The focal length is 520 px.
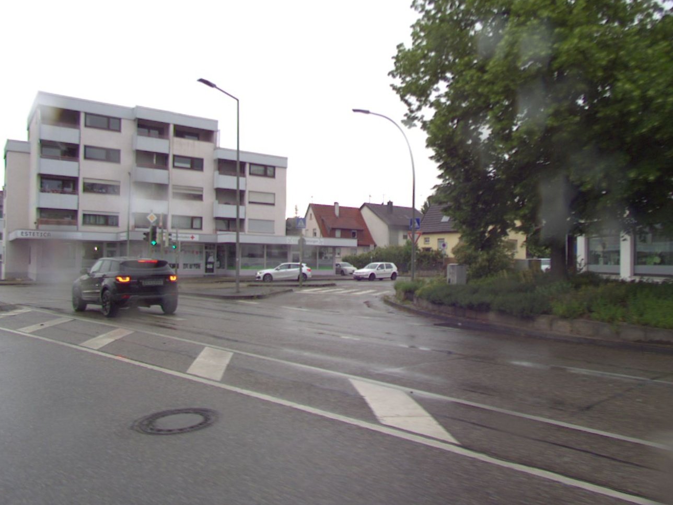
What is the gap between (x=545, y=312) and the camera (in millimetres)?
11793

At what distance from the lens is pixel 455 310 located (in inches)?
583

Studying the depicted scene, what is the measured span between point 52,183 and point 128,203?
6310 millimetres

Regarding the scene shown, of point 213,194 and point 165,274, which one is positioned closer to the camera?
point 165,274

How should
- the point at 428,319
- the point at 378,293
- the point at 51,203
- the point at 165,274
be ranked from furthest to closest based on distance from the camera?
the point at 51,203
the point at 378,293
the point at 428,319
the point at 165,274

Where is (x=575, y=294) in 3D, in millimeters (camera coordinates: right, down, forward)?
(5663, 952, 12144)

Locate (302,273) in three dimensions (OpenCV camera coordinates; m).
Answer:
(-2.60, 1.55, 40.35)

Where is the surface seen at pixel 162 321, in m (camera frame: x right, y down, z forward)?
(-4.39, 1.70, 13.40)

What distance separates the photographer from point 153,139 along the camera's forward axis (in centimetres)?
4787

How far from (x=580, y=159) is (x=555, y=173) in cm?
65

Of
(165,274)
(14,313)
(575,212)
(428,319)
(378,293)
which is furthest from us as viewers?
(378,293)

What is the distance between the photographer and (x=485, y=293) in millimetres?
14028

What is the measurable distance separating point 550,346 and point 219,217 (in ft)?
140

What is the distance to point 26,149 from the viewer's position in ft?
163

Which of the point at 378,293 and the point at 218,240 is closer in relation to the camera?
the point at 378,293

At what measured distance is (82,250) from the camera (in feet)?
150

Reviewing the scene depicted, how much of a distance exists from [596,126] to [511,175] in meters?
3.89

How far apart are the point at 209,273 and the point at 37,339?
39.6 meters

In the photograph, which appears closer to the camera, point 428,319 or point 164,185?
point 428,319

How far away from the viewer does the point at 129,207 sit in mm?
47873

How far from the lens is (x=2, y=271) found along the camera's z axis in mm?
49597

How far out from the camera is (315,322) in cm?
1355

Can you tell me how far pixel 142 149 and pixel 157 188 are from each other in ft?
13.3
